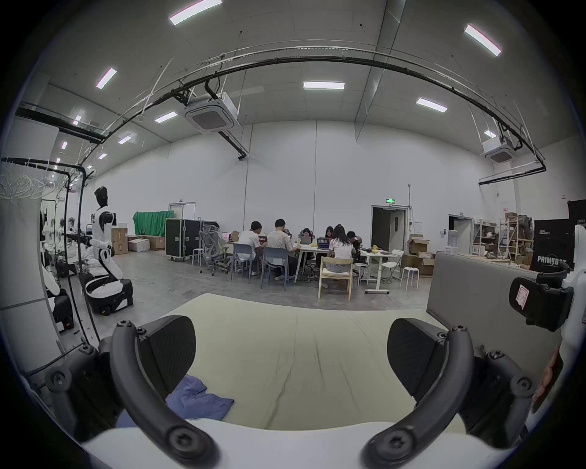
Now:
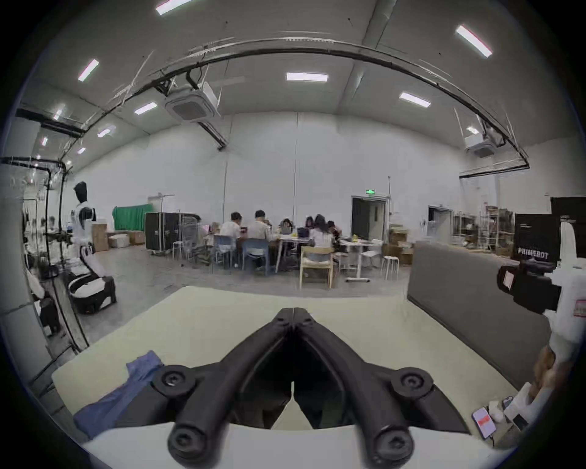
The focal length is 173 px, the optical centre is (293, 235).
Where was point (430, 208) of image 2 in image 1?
[451, 217]
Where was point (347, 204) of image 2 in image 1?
[367, 214]
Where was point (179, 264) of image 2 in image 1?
[199, 271]
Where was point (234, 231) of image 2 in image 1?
[254, 240]
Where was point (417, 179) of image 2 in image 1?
[437, 186]
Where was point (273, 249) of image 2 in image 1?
[293, 259]
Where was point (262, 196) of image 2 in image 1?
[282, 205]
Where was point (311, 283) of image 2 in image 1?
[330, 294]
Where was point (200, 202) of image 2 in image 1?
[220, 210]
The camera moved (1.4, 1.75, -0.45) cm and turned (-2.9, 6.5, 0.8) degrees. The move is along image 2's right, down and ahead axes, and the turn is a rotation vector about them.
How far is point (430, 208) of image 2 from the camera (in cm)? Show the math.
Match in image 1: (451, 217)
Lens distortion: too large to triangulate
Estimated depth ≈ 607.7 cm
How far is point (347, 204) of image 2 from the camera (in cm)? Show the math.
Match in image 1: (367, 214)
Lens distortion: small
Without the rotation = (367, 214) rotated by (2.9, -6.5, -0.8) degrees = (345, 205)
Parallax in x = 345 - 347 = -2 px, too small to triangulate
Estimated depth ≈ 603.9 cm
